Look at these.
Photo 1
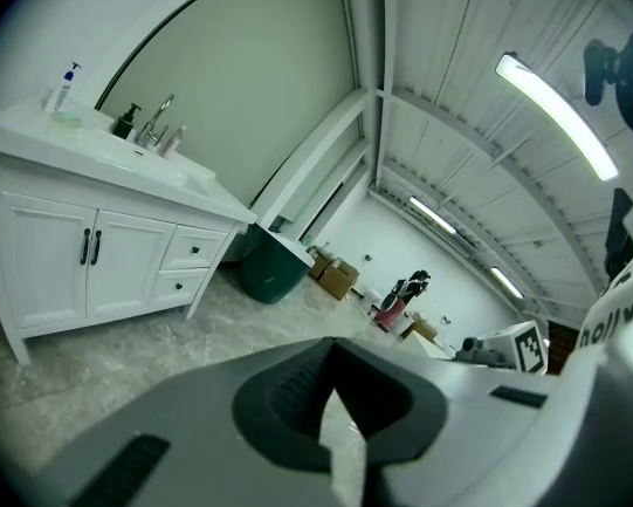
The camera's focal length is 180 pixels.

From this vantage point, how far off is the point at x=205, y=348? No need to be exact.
3 feet

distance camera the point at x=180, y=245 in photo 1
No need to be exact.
2 feet

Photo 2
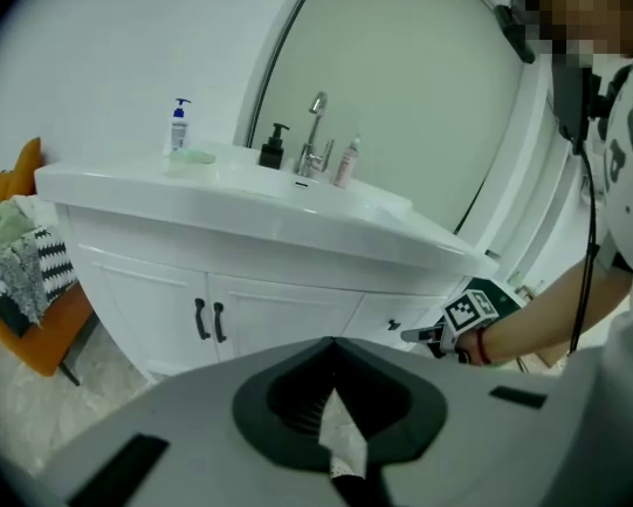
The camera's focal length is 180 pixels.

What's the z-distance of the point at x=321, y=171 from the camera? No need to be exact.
2 feet

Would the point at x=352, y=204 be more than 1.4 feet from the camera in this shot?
yes

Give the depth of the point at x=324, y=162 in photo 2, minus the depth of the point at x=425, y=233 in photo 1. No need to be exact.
-12 feet

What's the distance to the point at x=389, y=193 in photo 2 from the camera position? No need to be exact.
2 feet

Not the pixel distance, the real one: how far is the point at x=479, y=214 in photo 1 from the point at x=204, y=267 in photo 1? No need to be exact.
13 feet

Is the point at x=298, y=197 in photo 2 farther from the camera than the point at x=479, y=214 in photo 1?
no

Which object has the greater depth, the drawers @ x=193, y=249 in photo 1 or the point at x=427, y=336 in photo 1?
the point at x=427, y=336 in photo 1

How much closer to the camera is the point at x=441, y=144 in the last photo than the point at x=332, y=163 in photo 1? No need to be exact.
6 feet

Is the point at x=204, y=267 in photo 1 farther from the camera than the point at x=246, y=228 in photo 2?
yes

